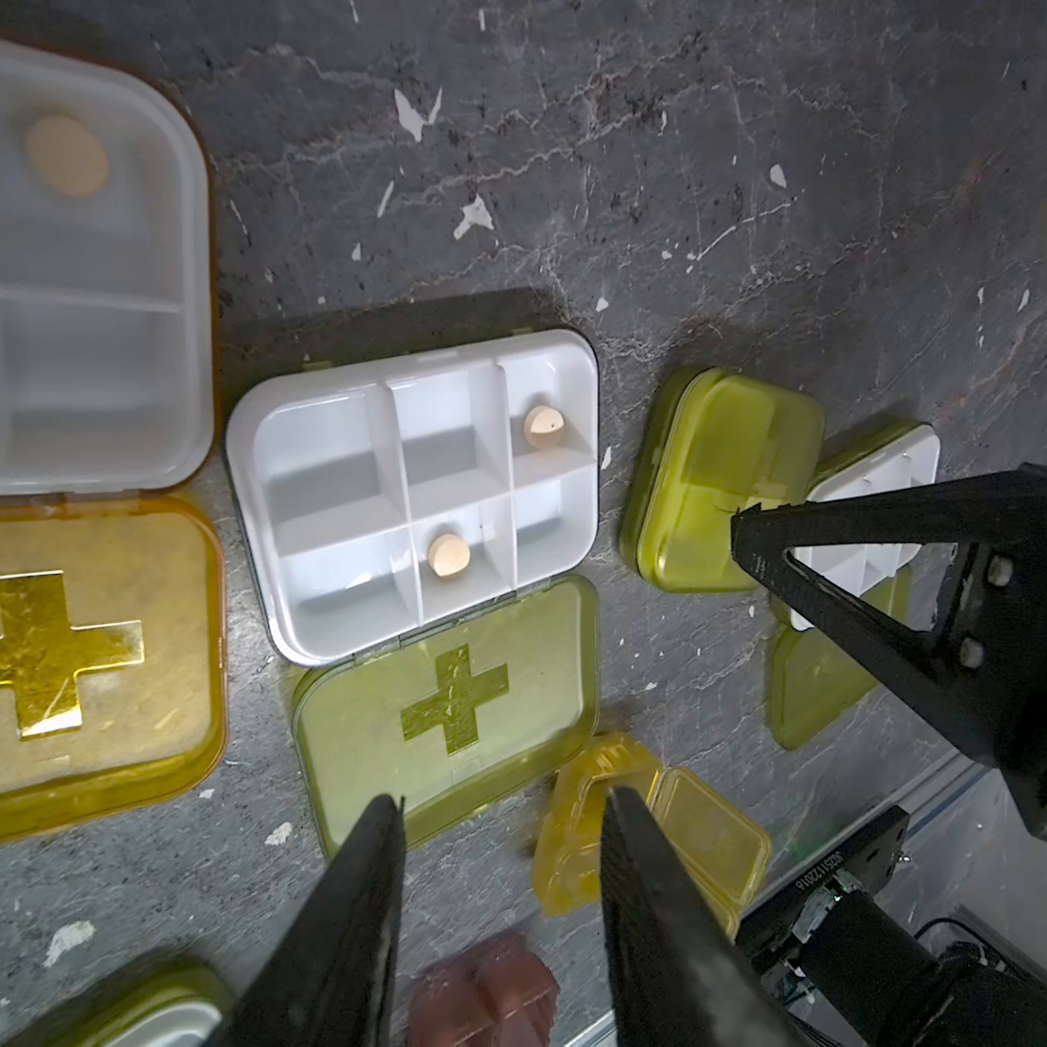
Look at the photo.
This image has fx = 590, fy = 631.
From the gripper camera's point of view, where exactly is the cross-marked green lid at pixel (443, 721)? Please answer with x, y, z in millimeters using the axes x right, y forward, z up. (-18, 181, -64)
